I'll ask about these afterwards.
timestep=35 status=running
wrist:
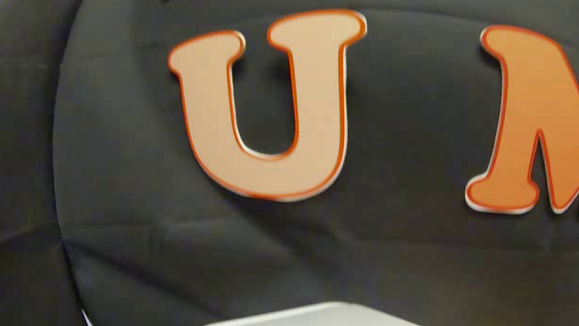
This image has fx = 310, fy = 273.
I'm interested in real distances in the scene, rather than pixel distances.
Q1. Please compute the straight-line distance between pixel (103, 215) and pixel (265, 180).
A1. 34.5cm

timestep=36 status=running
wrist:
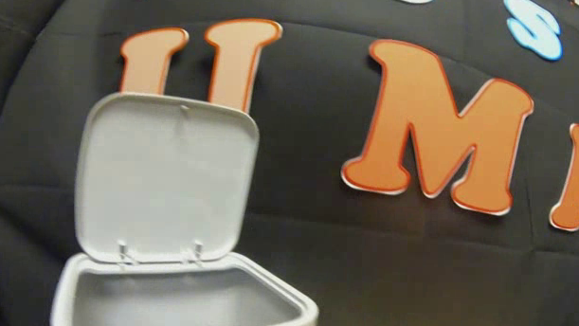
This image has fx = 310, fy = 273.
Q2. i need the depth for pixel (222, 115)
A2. 35.4cm

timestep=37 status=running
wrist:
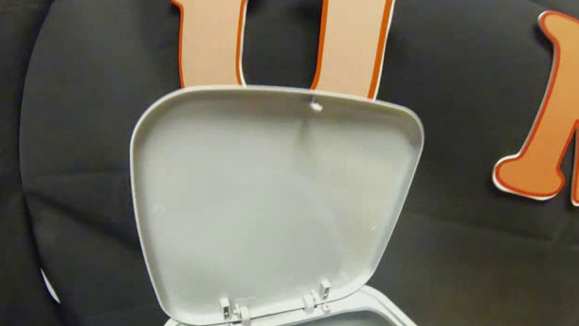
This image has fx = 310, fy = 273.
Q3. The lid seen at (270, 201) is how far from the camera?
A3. 21.4cm

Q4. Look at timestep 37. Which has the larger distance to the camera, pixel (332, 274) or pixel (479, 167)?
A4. Pixel (479, 167)

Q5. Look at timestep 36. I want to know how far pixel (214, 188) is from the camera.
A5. 36.4cm

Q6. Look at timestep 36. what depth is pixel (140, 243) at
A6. 31.7cm

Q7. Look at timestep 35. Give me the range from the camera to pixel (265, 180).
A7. 46.4cm

